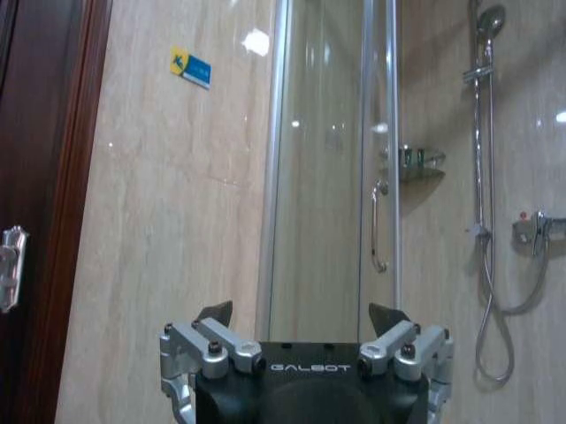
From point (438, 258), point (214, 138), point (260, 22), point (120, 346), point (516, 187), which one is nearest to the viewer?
point (120, 346)

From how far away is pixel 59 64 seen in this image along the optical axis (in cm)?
75.7

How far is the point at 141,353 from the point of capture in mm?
744

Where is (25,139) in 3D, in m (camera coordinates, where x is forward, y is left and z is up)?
(0.708, 0.653, 0.141)

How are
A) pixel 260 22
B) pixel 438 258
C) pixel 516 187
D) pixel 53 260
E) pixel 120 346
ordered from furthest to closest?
pixel 438 258
pixel 516 187
pixel 260 22
pixel 120 346
pixel 53 260

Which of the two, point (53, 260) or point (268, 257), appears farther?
point (268, 257)

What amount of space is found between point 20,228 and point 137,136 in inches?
12.39

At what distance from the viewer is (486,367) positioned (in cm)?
114.0

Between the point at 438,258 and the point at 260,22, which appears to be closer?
the point at 260,22

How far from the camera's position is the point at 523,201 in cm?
113.0

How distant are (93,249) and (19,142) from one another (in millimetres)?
270

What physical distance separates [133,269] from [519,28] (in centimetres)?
160.9

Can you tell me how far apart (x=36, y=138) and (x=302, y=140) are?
76.3 centimetres

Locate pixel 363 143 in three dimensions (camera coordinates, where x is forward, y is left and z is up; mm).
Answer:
(722, -191, 135)

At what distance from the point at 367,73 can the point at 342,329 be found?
49.4 cm

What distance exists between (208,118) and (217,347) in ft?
2.740

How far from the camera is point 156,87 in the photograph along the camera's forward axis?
2.675 ft

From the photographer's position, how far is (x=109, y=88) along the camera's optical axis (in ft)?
2.441

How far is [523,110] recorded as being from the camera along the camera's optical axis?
1158 mm

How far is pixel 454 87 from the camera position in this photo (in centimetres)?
138.0

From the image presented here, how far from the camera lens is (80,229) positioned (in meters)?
0.673

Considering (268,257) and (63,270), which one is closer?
(63,270)

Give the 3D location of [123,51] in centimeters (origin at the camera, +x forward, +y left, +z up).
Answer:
(77.1, 44.5, 33.2)
